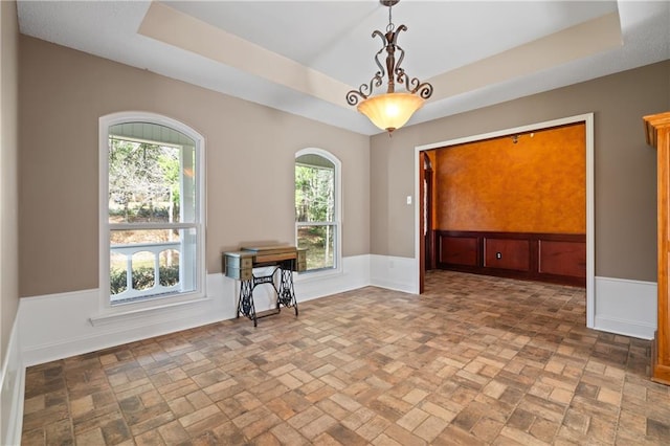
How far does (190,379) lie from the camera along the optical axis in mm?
2484

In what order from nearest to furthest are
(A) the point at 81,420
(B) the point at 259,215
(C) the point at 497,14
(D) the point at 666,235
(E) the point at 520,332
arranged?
(A) the point at 81,420, (D) the point at 666,235, (C) the point at 497,14, (E) the point at 520,332, (B) the point at 259,215

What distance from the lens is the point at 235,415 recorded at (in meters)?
2.04

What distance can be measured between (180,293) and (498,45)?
4357 millimetres

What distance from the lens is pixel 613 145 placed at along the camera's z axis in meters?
3.43

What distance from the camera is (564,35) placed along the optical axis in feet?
10.4

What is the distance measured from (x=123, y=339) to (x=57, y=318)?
572mm

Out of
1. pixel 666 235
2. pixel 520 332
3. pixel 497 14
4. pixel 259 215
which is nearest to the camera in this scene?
pixel 666 235

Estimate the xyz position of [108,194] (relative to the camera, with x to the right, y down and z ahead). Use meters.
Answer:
(-2.19, -0.28, 3.14)

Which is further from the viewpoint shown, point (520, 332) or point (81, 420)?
point (520, 332)

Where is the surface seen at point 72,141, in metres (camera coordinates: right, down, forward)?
(-2.37, -0.73, 2.93)

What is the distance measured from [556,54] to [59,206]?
4893mm

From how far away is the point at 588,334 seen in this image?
338 centimetres

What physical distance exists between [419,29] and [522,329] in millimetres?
3297

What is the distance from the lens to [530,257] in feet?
20.5

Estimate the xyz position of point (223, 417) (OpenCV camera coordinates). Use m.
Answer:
(-0.69, 1.20, 2.01)

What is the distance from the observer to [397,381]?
7.98ft

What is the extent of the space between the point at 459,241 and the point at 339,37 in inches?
212

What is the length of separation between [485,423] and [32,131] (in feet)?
13.3

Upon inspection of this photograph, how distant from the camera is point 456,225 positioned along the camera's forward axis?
290 inches

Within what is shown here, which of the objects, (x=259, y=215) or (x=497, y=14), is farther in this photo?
(x=259, y=215)

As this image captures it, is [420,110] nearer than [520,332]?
No

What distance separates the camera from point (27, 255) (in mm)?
2707
